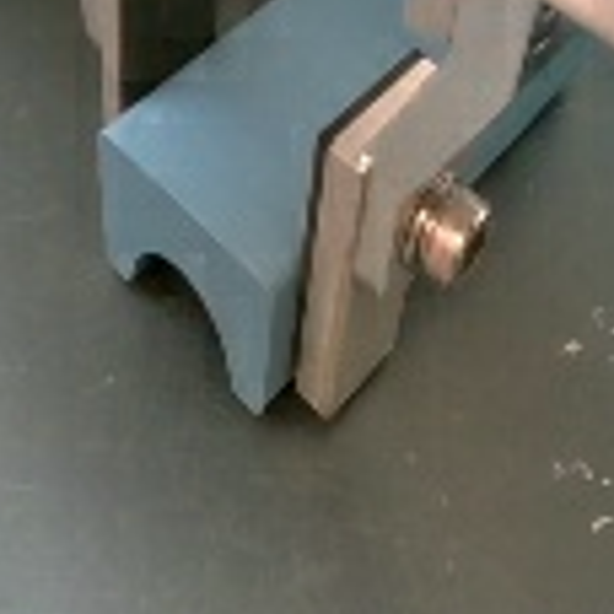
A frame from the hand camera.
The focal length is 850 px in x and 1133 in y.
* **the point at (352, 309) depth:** 5 inches
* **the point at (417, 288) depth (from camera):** 6 inches
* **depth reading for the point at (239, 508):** 5 inches
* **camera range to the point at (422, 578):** 5 inches
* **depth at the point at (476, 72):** 4 inches
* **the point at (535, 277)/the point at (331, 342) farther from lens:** The point at (535, 277)
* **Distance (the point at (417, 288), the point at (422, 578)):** 2 inches
